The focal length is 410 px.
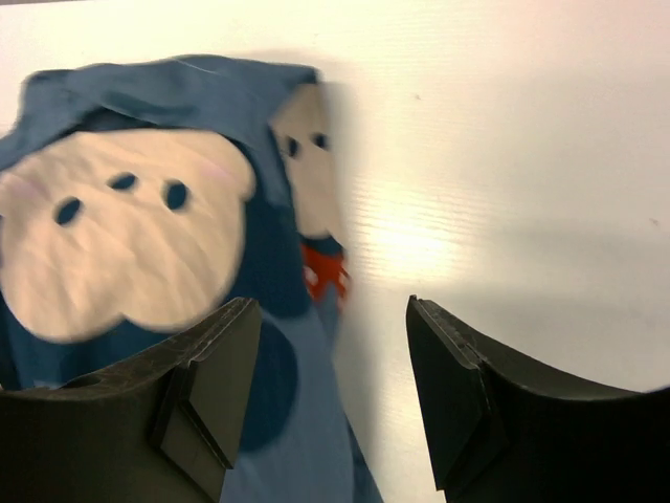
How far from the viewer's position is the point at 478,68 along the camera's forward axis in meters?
0.29

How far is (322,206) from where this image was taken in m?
0.31

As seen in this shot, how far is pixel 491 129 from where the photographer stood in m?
0.29

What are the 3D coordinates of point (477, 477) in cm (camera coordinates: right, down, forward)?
(3.1, 4.8, 8.6)

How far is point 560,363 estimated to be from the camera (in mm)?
279

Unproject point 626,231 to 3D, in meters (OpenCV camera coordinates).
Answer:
(0.191, -0.012, 0.264)

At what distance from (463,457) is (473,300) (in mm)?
215

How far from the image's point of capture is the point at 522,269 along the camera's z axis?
285 mm

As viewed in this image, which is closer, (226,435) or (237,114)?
(226,435)

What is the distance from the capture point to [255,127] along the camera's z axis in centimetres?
27.6

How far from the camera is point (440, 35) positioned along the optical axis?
299 millimetres

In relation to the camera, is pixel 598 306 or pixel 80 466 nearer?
pixel 80 466

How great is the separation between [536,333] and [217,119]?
265 mm

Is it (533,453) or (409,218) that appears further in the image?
(409,218)

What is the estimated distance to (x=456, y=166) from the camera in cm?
29.8

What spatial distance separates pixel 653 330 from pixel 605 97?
0.504 ft

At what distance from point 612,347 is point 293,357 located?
0.21 m
